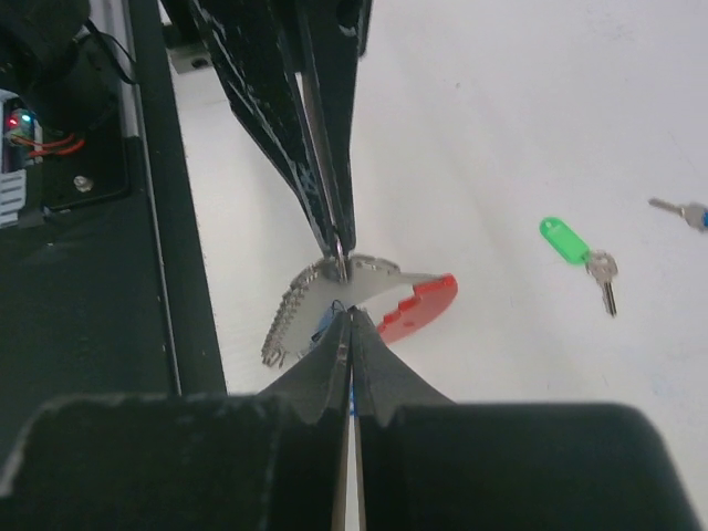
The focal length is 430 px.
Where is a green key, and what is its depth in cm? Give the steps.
Pixel: (566, 242)
Edges: (543, 219), (585, 262)
Size in the image = √((585 - 543)² + (262 - 219)²) = 60 px
True size ≈ 4.8 cm
Depth = focal length · true size / size in the image = 430 · 4.8 / 60 = 34.4 cm
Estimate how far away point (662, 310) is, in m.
0.338
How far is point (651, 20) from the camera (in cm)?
46.5
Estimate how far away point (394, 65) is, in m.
0.436
